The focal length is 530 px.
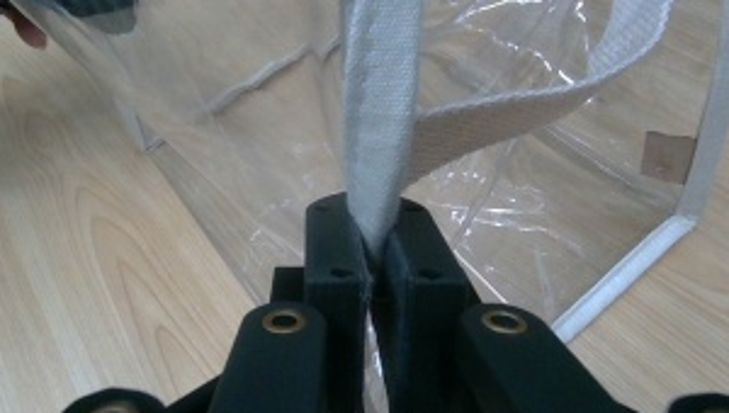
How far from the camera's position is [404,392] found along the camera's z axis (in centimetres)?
8.3

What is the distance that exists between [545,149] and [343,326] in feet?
0.856

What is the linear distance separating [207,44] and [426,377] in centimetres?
37.1

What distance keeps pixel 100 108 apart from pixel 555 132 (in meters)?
0.302

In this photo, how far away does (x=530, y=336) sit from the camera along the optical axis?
0.073 m

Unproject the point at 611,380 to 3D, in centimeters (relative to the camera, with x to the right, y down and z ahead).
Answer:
(10.4, 7.4, 23.5)

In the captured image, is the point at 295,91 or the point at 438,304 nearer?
the point at 438,304

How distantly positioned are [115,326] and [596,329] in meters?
0.230

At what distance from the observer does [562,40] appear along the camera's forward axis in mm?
371

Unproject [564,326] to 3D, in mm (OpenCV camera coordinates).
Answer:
(89, 54, 246)

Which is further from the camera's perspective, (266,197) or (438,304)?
(266,197)

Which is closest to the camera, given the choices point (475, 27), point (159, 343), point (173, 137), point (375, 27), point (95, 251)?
point (375, 27)

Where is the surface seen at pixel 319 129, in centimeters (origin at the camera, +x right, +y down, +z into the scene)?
(-2.9, -4.9, 33.6)

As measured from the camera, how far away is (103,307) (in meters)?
0.262

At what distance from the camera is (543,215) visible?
28.6 cm

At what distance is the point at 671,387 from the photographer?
232 millimetres

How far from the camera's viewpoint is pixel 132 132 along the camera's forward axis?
1.127 feet

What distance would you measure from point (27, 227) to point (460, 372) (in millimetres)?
307

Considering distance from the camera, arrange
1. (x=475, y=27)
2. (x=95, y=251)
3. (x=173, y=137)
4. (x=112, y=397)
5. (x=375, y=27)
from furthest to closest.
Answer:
(x=475, y=27), (x=173, y=137), (x=95, y=251), (x=375, y=27), (x=112, y=397)

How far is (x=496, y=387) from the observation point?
64 mm

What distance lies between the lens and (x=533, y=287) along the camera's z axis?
260 mm

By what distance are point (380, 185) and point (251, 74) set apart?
307mm
